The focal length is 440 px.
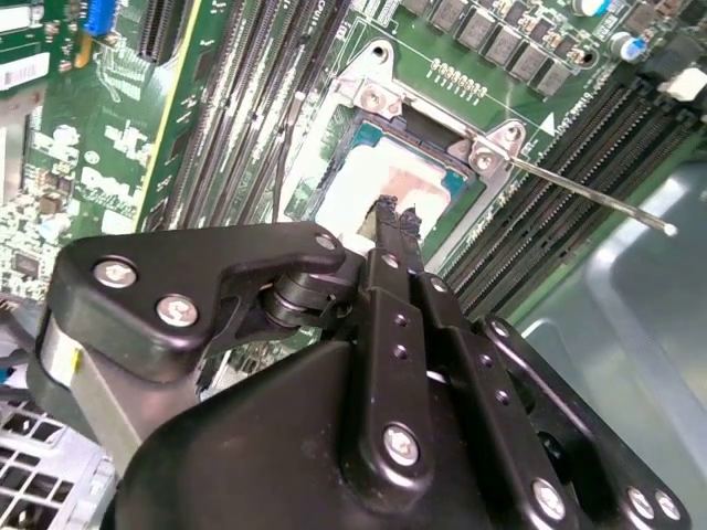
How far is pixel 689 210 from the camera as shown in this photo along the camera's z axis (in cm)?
15.9

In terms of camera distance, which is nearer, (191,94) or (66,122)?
(191,94)

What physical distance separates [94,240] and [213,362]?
17.6 cm

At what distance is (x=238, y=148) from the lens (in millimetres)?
166

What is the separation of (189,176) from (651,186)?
18.0 cm

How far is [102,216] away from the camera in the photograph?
0.625 ft

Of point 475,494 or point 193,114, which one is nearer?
point 475,494

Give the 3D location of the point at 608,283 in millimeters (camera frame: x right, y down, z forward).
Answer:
(104, 8, 177)

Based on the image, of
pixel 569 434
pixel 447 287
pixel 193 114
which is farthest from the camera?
pixel 193 114

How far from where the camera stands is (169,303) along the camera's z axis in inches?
2.78

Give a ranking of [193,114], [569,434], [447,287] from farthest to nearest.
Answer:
[193,114] → [447,287] → [569,434]

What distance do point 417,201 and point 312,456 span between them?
12.2 centimetres

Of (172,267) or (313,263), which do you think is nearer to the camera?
(172,267)

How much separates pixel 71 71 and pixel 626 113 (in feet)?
0.643

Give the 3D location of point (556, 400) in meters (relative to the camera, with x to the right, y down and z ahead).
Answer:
(0.047, 0.032, 0.100)

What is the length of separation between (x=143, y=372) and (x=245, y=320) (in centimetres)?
3.9

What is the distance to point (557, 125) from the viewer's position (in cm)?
15.7

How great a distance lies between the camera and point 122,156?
17.3 cm

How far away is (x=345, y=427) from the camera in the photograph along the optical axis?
0.223ft

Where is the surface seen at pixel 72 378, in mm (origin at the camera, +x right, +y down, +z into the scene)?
(-46, 19, 72)

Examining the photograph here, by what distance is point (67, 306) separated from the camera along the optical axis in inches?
2.61

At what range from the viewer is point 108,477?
0.239 meters

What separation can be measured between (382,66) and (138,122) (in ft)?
0.308
